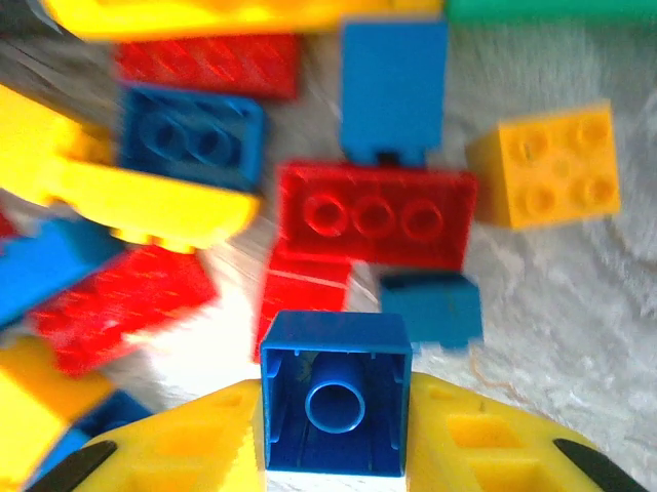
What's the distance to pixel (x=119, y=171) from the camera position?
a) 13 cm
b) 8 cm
a
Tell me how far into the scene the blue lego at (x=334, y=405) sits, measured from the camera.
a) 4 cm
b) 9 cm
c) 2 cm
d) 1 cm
b
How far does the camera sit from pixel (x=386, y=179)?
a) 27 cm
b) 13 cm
b
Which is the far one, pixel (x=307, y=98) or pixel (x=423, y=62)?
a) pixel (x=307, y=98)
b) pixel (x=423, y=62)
a
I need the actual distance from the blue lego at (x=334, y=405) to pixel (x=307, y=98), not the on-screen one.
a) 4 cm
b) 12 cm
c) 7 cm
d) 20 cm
b
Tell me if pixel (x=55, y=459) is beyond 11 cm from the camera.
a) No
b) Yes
b
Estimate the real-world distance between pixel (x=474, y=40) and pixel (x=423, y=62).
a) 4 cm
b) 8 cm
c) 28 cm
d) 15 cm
a
